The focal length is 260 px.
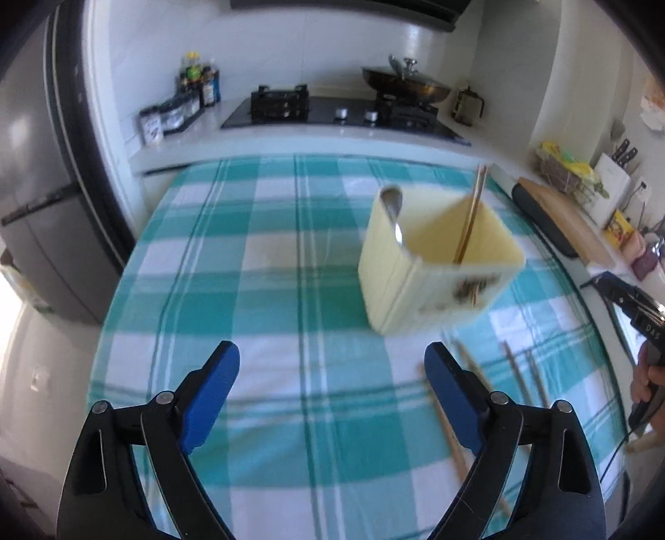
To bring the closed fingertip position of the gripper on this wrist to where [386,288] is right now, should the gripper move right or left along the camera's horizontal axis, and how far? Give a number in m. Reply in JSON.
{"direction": "right", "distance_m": 0.055}

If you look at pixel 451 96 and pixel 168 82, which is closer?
pixel 168 82

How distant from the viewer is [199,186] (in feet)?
1.532

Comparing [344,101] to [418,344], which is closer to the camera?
[418,344]

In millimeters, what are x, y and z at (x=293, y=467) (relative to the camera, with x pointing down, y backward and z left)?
(182, -190, 35)

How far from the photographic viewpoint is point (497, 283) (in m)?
0.228

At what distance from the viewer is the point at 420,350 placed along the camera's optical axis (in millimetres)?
283

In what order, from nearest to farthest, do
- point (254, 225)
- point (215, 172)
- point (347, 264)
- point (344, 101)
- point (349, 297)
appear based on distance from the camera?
point (349, 297), point (347, 264), point (254, 225), point (215, 172), point (344, 101)

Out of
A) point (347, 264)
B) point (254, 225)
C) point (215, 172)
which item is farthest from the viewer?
point (215, 172)

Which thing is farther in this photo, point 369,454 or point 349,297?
point 349,297

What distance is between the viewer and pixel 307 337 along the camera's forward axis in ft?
0.931

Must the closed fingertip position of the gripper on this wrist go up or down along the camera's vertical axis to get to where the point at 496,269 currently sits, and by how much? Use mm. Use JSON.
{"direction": "up", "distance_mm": 40}

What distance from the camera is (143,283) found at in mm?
304

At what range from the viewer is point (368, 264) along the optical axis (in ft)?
1.002

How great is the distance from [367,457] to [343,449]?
2.5 cm

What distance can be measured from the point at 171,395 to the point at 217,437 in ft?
0.607

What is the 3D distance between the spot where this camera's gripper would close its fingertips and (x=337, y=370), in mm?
147

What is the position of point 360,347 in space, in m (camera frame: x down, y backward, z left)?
(0.082, -0.282, -0.034)

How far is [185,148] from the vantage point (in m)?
0.496

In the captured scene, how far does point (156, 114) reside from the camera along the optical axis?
453 millimetres

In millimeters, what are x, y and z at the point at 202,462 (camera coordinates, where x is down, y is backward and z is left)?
(184, -177, 125)

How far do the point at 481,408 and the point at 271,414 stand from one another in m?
0.214

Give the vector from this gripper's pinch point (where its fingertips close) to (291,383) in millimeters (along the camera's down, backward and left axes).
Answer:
(77, -117, 39)

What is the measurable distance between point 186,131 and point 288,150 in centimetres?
33.5

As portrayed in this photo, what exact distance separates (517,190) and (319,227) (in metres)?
0.544

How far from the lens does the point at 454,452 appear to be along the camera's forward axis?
202 millimetres

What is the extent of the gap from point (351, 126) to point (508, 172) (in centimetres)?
47.4
